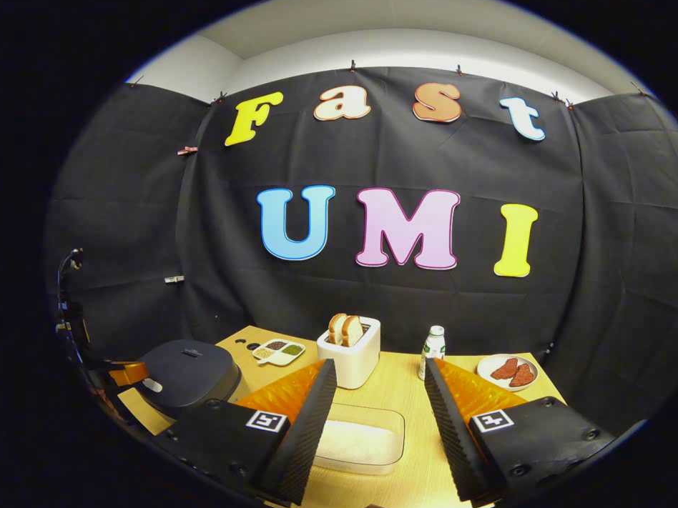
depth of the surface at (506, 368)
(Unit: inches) About 18.9 in
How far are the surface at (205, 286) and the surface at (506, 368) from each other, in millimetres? About 1235 mm
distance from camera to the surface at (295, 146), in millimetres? About 848 mm
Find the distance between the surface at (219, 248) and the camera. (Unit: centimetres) About 92.2 cm
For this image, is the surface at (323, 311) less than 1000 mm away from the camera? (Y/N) Y
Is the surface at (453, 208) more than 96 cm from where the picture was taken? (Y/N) N
